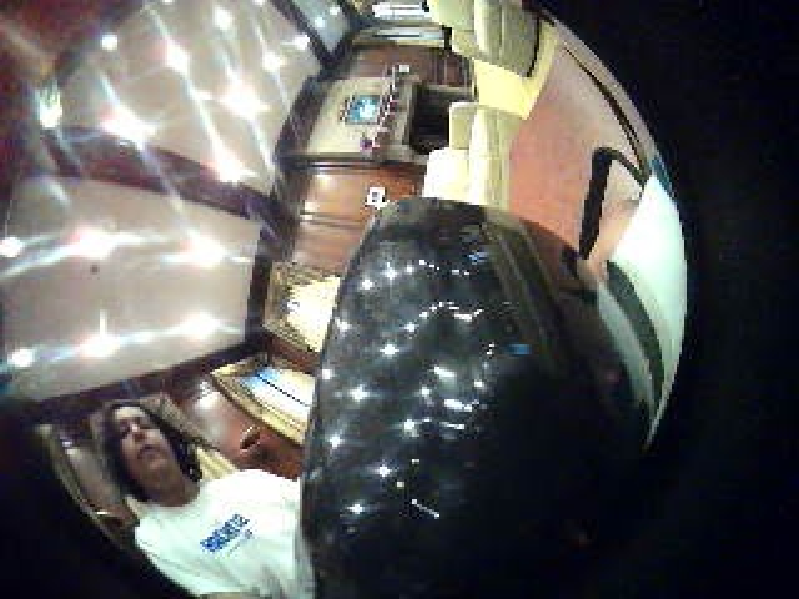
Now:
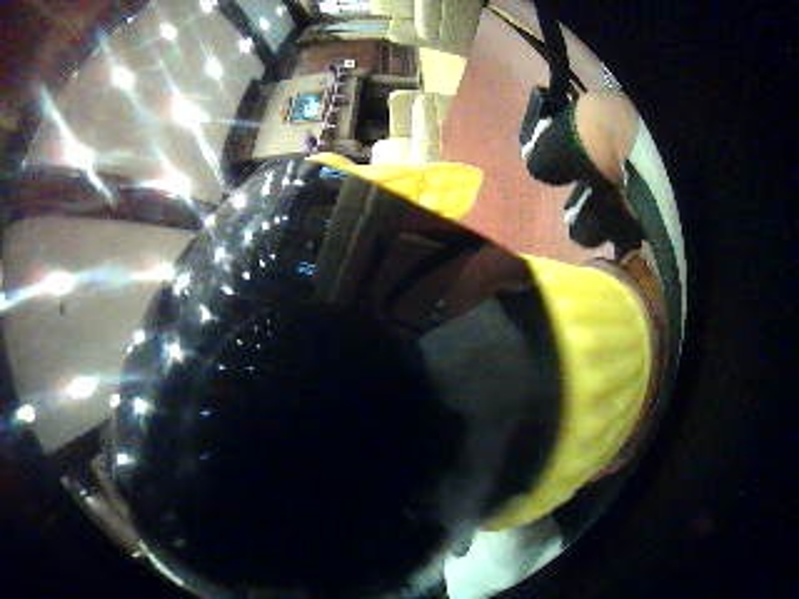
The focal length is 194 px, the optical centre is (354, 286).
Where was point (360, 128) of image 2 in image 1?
[414, 134]
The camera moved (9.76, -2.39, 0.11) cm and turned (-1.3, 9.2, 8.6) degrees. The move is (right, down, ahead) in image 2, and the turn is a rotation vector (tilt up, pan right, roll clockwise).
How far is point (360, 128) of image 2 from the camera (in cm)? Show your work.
Match in image 1: (414, 134)
Lens distortion: too large to triangulate
Depth by eye ≈ 284.5 cm
